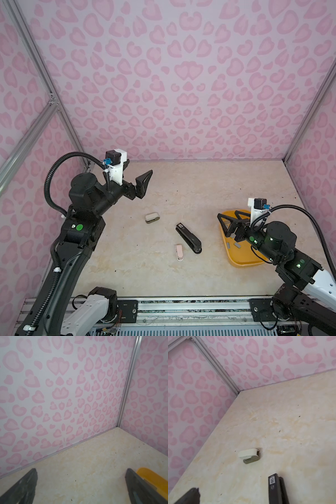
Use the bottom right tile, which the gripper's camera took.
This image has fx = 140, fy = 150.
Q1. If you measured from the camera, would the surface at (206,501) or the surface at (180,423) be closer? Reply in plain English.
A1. Pretty sure it's the surface at (206,501).

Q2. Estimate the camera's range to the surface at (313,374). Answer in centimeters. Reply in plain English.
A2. 60.7 centimeters from the camera.

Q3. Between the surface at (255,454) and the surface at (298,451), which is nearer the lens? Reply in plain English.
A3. The surface at (298,451) is nearer the lens.

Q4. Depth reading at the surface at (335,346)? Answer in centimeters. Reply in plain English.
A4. Roughly 48.4 centimeters.

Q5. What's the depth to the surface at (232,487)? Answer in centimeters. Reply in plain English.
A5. Close to 46.2 centimeters.

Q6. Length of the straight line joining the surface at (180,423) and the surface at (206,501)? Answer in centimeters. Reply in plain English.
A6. About 41.7 centimeters.

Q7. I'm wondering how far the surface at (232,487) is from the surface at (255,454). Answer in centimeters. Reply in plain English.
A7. 11.6 centimeters or so.

